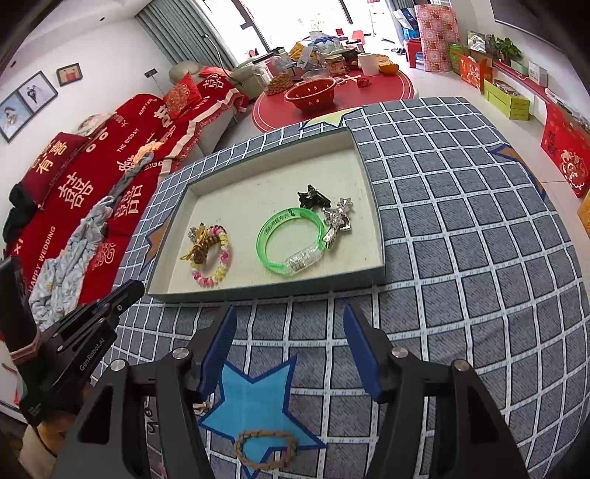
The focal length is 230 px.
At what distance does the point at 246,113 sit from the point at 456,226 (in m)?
2.439

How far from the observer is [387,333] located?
0.160 m

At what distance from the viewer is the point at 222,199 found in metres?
0.343

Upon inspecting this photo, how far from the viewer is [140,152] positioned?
118.3 centimetres

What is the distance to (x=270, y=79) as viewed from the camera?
0.891m

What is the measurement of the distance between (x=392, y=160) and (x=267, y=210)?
0.173 metres

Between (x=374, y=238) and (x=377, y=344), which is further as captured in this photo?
(x=374, y=238)

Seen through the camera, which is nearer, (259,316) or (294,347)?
(294,347)

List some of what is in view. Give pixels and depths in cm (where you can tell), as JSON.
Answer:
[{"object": "black hair clip", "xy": [313, 197], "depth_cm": 23.9}, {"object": "shallow grey tray", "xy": [350, 184], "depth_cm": 25.4}, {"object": "silver brooch", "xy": [337, 217], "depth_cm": 21.7}, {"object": "brown braided band", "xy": [265, 449]}, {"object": "green bangle", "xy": [291, 241]}]

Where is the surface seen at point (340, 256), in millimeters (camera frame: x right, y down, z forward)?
(49, 4, 211)

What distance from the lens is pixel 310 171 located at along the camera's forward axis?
29.2cm

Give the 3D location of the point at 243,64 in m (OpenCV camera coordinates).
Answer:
(-0.578, -2.397, 2.117)

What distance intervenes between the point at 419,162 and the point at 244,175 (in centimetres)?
25.6

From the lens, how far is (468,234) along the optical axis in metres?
0.165

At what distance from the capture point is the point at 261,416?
0.162 m

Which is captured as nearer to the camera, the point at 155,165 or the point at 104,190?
the point at 155,165

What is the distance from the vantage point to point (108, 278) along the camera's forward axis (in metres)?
0.718

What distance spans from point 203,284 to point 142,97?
240.8cm
